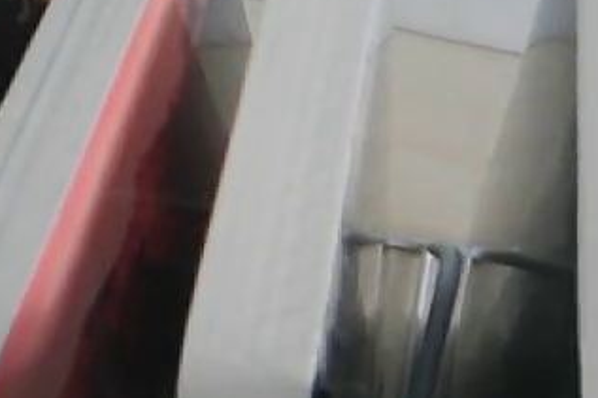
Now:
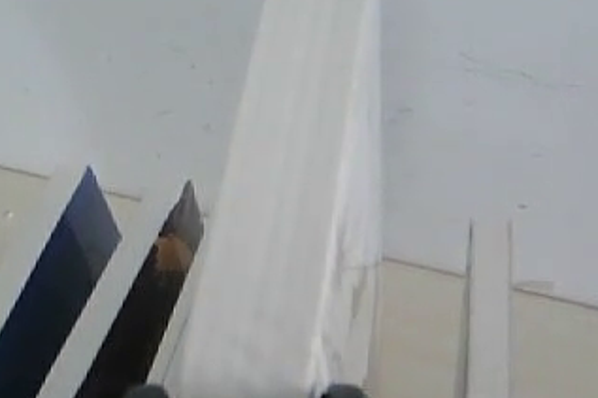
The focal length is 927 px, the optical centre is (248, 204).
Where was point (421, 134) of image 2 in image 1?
out of view
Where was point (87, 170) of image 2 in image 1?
out of view
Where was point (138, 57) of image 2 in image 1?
out of view
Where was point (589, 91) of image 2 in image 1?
out of view
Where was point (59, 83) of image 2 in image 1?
out of view
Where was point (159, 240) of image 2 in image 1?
out of view
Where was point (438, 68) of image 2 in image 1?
out of view
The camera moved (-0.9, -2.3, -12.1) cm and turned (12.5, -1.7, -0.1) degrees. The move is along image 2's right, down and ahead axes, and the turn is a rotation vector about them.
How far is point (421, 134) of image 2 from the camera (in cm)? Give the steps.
Match in image 1: out of view, so can't triangulate
Depth ≈ 45.5 cm
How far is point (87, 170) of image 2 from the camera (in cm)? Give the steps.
Match in image 1: out of view, so can't triangulate
Depth ≈ 32.3 cm
